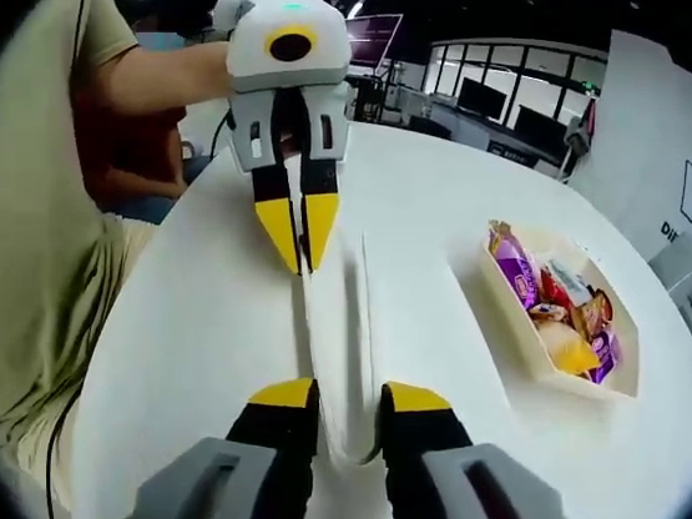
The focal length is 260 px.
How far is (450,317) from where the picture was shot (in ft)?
0.557

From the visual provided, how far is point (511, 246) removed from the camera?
0.184 m

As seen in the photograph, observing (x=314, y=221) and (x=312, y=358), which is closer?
(x=312, y=358)

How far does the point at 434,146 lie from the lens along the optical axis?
0.550 metres

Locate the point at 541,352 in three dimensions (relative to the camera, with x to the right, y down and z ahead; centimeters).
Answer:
(11.8, 5.5, 11.8)

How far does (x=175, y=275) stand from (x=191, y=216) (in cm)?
7.8

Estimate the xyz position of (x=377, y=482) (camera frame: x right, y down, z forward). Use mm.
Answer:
(14, 100, 87)

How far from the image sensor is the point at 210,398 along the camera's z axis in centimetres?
10.5

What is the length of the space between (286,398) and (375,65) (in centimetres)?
85.1

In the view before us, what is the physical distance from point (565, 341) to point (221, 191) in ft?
1.100

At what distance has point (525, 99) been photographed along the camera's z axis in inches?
108.21

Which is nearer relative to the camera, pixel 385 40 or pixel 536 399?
pixel 536 399

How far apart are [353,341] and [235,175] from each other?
0.246 m

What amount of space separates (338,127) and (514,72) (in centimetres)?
481.8

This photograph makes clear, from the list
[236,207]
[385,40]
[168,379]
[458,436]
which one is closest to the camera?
[458,436]

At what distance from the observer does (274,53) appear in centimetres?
11.0

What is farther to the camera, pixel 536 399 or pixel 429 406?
pixel 536 399

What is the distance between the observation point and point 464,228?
0.268 metres

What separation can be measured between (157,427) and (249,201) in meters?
0.212

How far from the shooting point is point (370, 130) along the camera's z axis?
1.815ft

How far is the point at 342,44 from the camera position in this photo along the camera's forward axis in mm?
115

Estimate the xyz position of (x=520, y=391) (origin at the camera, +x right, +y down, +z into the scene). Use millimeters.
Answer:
(114, 85, 128)

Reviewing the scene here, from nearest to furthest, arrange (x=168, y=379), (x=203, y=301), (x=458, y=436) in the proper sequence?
1. (x=458, y=436)
2. (x=168, y=379)
3. (x=203, y=301)
